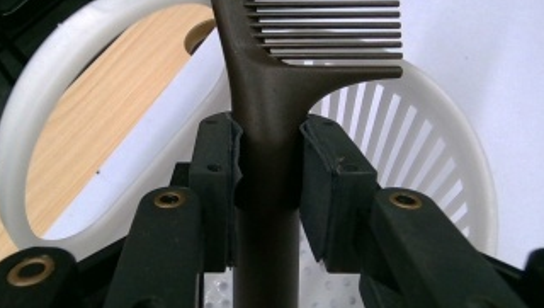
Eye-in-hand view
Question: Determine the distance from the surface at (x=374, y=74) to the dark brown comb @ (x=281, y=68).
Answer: 2.5 cm

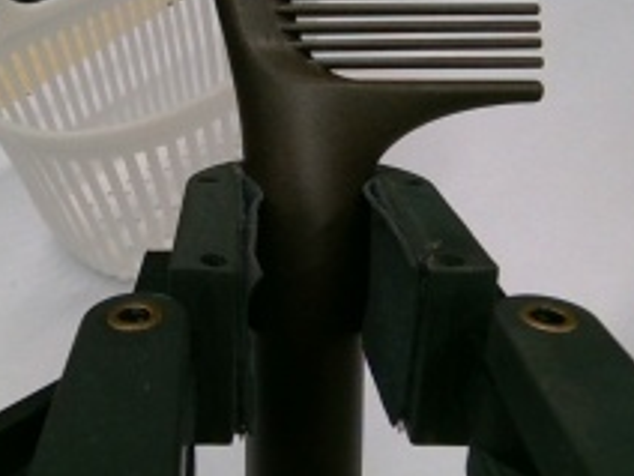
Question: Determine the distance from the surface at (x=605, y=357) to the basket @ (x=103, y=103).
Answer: 25.6 cm

